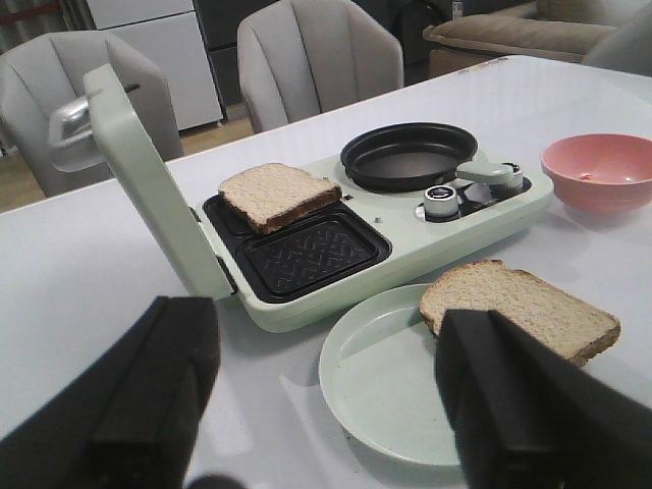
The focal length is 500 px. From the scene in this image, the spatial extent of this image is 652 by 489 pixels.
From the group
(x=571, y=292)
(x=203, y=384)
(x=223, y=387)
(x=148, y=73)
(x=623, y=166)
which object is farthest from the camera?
(x=148, y=73)

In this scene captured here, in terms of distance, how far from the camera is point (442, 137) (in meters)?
0.66

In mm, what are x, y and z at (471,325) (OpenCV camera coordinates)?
(29, 21, 102)

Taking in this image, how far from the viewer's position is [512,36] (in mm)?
1638

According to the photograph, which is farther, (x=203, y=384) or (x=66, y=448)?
(x=203, y=384)

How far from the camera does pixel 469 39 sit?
1.78 metres

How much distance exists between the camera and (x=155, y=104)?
1.62 meters

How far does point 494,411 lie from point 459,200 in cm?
46.0

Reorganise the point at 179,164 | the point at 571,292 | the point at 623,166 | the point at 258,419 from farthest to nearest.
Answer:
the point at 179,164, the point at 623,166, the point at 571,292, the point at 258,419

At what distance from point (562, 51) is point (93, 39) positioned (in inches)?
56.83

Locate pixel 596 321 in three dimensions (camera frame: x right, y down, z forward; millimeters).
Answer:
(203, 75, 380)

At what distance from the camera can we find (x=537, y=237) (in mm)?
550

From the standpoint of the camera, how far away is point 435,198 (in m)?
0.50

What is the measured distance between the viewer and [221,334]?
486 millimetres

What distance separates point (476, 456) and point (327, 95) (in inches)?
57.49

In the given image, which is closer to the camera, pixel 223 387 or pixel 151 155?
pixel 151 155

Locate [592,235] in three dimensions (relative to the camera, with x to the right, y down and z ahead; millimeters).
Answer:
(284, 15, 539)

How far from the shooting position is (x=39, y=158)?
1468mm

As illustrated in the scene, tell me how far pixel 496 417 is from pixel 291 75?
1.43 meters

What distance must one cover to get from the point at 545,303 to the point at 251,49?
3.752 feet

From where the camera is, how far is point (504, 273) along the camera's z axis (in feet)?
1.47

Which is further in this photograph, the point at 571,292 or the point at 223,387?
the point at 571,292

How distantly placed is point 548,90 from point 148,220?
0.83 m
